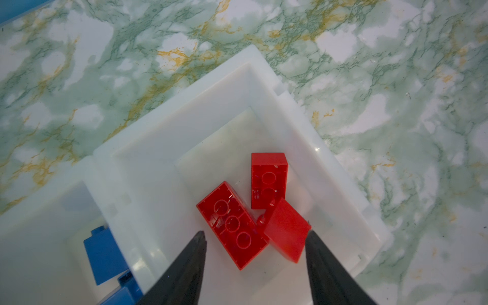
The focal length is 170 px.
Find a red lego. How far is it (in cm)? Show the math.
Pixel: (226, 215)
Endpoints: (217, 236), (249, 214)
Span in the image = sqrt((249 - 217)^2 + (236 - 214)^2) = 39 px
Real span ≈ 3.3 cm
Depth = focal length * real span / span in the image = 170 * 3.3 / 39 = 14.4 cm
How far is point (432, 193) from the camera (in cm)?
18.0
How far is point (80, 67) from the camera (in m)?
0.193
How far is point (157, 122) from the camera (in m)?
0.106
